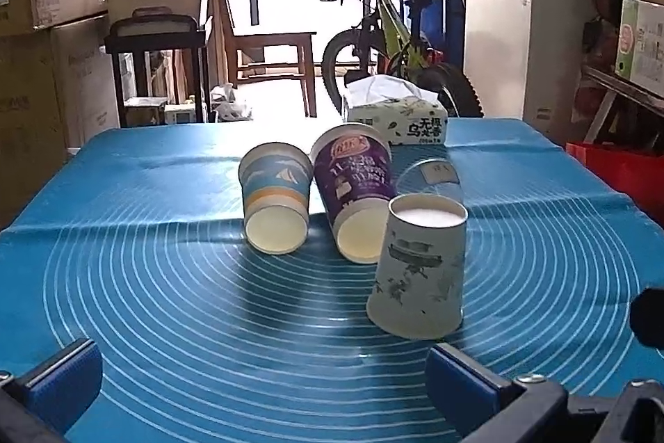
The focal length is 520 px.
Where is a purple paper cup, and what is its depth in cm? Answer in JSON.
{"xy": [353, 174], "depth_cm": 41.0}
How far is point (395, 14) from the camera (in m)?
1.375
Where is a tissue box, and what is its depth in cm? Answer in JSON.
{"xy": [403, 112], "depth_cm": 62.6}
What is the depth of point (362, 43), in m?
1.649
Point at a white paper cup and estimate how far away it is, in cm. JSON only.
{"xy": [275, 172], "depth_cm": 42.6}
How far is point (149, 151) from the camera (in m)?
0.664
